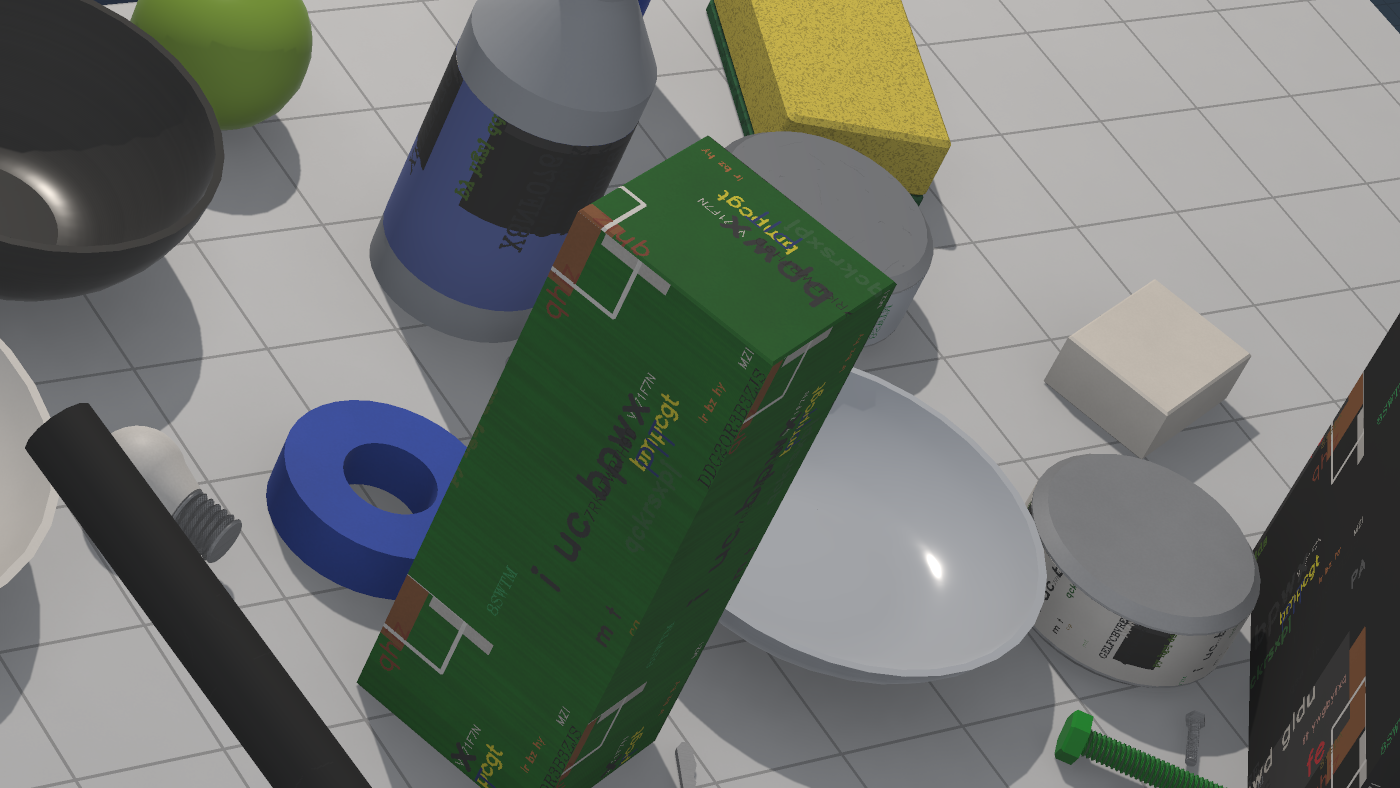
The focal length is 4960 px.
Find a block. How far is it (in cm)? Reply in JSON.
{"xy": [1147, 368], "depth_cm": 177.7}
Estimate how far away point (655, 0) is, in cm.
187.4
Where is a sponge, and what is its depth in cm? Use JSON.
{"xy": [834, 79], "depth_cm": 181.9}
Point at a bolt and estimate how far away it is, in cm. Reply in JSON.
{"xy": [1194, 728], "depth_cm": 167.0}
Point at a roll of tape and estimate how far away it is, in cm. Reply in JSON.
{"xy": [342, 517], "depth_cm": 156.7}
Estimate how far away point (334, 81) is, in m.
1.763
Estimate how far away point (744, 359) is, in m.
1.405
